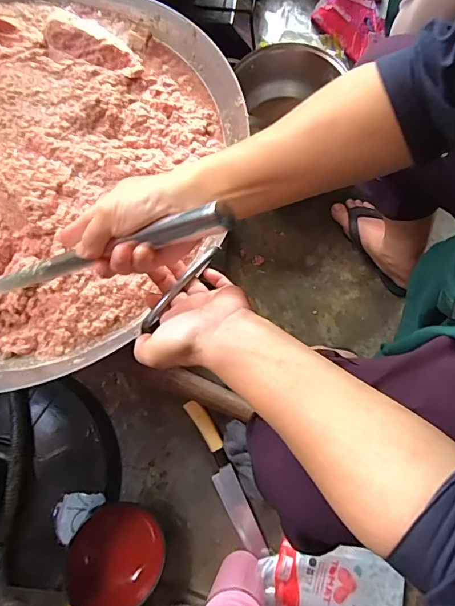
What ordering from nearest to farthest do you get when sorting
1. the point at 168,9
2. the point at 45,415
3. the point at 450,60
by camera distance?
the point at 450,60 → the point at 168,9 → the point at 45,415

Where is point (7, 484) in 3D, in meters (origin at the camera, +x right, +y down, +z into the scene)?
(-0.339, 0.277, 0.743)

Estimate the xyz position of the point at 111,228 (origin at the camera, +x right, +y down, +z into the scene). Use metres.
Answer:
(-0.091, -0.062, 0.339)

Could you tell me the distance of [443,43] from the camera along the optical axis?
9.17 inches

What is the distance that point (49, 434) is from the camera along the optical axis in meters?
0.785

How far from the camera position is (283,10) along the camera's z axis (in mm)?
927

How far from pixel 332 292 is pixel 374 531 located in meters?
0.564

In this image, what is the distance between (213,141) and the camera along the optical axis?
1.928 ft

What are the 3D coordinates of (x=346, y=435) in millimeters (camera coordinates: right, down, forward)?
(81, 86, 283)

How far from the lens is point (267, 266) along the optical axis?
2.690 feet

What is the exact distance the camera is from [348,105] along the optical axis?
0.273 m

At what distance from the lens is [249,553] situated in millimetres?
736

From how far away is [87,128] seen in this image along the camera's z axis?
584 millimetres

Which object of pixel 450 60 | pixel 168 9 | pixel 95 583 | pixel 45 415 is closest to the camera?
pixel 450 60

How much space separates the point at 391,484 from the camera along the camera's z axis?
266mm

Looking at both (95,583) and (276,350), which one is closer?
(276,350)

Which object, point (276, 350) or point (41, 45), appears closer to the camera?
point (276, 350)

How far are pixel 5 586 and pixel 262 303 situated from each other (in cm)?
57.0

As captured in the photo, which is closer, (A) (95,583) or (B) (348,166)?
(B) (348,166)

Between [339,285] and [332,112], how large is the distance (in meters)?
0.550

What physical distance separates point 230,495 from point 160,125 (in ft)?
2.001

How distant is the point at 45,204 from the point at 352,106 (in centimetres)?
41.6

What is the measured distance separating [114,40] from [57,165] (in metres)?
0.226
